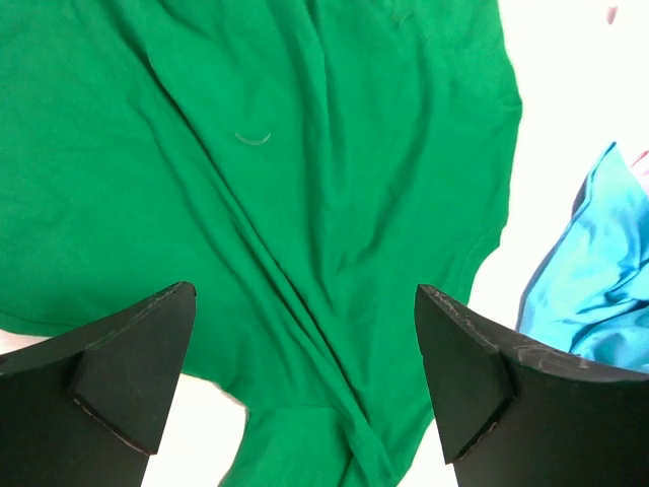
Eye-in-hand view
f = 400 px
Determine whether the t-shirt at 304,183 or point 496,280 is closer to the camera. the t-shirt at 304,183
i need the depth for point 50,83
I need it in millimetres. 246 millimetres
Which has more distance from the camera: point 453,161 or point 85,61? point 453,161
Which one's further back, point 78,19 or point 527,156? point 527,156
How far does point 421,321 lie from the point of view of this shot (millimetres)? 139 millimetres
